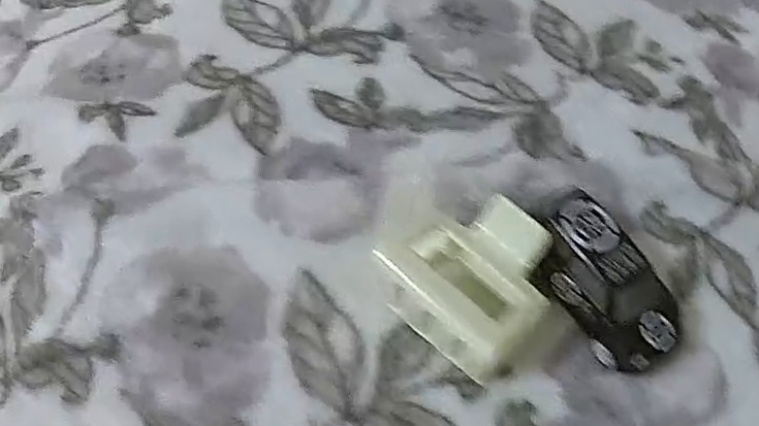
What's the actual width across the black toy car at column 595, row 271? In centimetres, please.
3.3 centimetres
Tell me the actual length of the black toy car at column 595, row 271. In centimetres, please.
6.6 centimetres
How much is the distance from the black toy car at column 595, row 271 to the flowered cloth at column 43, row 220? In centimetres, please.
21.8 centimetres
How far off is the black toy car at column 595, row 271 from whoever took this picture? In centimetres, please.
20.9 centimetres
